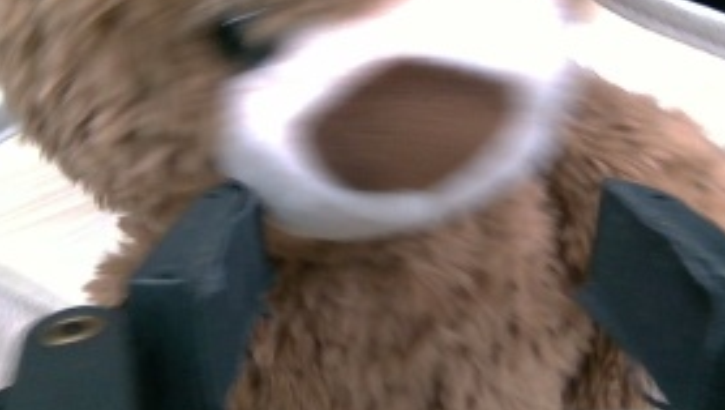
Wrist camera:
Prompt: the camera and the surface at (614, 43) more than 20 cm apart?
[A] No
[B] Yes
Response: [B] Yes

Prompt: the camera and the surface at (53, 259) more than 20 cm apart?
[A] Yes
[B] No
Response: [A] Yes

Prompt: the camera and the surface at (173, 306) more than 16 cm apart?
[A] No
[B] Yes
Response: [A] No

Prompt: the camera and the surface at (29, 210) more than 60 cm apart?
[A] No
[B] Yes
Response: [A] No

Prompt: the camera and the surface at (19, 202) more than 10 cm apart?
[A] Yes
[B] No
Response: [A] Yes

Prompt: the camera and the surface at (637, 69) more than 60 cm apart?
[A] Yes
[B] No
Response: [B] No

